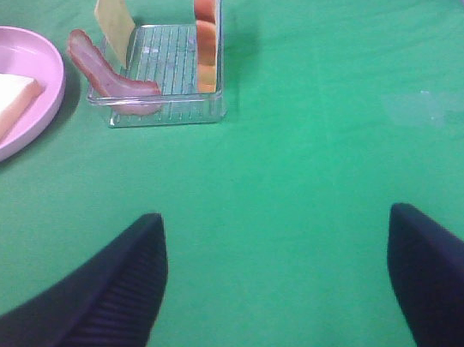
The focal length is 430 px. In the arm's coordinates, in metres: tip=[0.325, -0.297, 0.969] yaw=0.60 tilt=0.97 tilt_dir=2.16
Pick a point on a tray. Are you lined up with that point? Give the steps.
Tray: pixel (159, 64)
Spot straight below the gripper: below the image
Error right in the image ≈ -0.123 m
Error up in the image ≈ 0.314 m
Image right, in the arm's axes = (cos(yaw), sin(yaw)) = (cos(0.60), sin(0.60)) = (0.825, 0.565)
Image up, in the arm's axes = (-sin(yaw), cos(yaw)) = (-0.565, 0.825)
Move = error right × image right + error up × image up = -0.123 × (0.825, 0.565) + 0.314 × (-0.565, 0.825) = (-0.279, 0.190) m
New position = tip + move = (0.325, -0.297) + (-0.279, 0.190) = (0.046, -0.107) m
Length of the move = √((-0.279)² + 0.190²) = 0.338 m
Lined up (within 0.02 m)? 0.338 ≥ 0.02, so no
